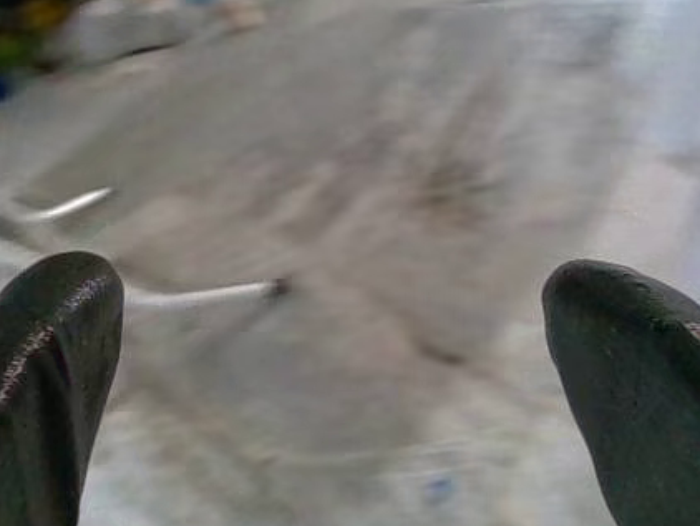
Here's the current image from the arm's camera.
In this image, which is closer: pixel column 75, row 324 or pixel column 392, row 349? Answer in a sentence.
That's pixel column 75, row 324.
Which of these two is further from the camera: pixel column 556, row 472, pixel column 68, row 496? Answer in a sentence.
Pixel column 556, row 472 is further.
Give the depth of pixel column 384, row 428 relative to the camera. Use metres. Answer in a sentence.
I'd say 0.918 m.
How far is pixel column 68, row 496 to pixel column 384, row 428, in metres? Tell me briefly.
Somewhere around 0.866 m.
